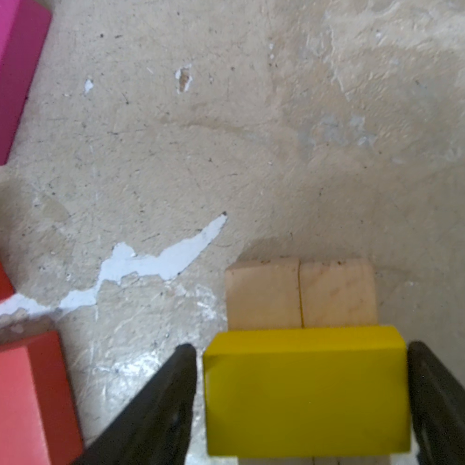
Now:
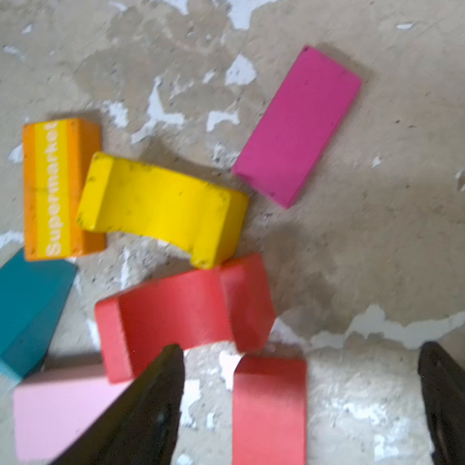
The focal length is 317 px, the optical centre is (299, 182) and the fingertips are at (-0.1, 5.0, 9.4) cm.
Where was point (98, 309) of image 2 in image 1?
out of view
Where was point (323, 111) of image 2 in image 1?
out of view
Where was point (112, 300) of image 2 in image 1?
out of view
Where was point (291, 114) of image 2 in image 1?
out of view
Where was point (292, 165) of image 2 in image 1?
out of view
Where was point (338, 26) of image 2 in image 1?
out of view
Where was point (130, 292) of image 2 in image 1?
out of view
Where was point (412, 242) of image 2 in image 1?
[146, 162]
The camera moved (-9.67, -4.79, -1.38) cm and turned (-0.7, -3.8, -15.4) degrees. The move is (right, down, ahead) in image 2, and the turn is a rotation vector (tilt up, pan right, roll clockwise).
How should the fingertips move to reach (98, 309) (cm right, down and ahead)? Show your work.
Match in image 1: out of view, so can't triangulate
Estimated depth ≈ 12.0 cm
Right of the camera ≈ -7.6 cm
Down from the camera ≈ 4.5 cm
From the fingertips = (right, down, depth) − fingertips = (-7.6, 4.5, 12.0) − (-0.1, 5.0, 9.4) = (-7.5, -0.5, 2.6) cm
Would closing now pinch that exact spot? no
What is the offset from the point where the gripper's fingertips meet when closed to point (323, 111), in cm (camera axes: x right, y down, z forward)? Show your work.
Match in image 1: out of view, so can't triangulate
Estimated depth ≈ 13.1 cm
Right of the camera = (x − centre x) × depth / focal length = (323 − 299) × 13.1 / 317 = 1.0 cm
Down from the camera = (y − centre y) × depth / focal length = (111 − 182) × 13.1 / 317 = -2.9 cm
From the fingertips = (right, down, depth) − fingertips = (1.0, -2.9, 13.1) − (-0.1, 5.0, 9.4) = (1.1, -7.9, 3.7) cm
Would closing now pinch that exact spot? no
